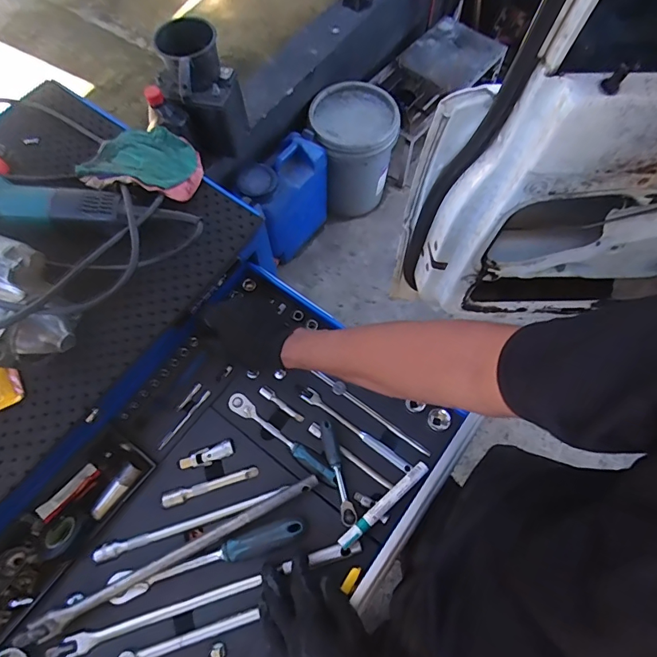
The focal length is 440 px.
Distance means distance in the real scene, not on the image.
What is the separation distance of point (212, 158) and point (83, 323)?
780 millimetres

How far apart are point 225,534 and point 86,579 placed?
17.2 cm

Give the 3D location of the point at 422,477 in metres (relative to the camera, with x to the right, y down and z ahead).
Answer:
(0.117, 0.186, 0.550)

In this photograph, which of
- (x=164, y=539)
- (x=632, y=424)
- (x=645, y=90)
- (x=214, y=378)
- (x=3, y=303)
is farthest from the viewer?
(x=214, y=378)

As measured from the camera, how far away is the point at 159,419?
0.60 meters

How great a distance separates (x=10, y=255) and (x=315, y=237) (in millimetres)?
1231

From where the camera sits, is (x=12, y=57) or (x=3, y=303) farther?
(x=12, y=57)

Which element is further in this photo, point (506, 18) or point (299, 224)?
point (506, 18)

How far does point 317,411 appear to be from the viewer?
0.60 meters

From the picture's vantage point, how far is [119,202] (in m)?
0.56

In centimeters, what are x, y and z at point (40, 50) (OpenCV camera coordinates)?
(-133.8, -129.3, 205.4)

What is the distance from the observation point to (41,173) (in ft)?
2.15

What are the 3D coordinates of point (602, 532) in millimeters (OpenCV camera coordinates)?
(167, 125, 269)

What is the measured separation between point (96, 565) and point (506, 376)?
0.52 metres

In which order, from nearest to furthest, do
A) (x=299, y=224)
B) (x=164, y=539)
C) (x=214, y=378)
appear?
1. (x=164, y=539)
2. (x=214, y=378)
3. (x=299, y=224)

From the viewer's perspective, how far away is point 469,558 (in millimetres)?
421

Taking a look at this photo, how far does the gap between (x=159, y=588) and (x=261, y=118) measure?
1.21m

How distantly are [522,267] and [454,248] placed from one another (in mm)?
103

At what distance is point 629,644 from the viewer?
0.22 m

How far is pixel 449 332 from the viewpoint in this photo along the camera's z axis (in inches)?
16.27

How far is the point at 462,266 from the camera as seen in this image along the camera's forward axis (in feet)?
1.96

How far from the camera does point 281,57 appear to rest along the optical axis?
1318 mm

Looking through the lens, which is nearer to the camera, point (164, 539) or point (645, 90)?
point (645, 90)
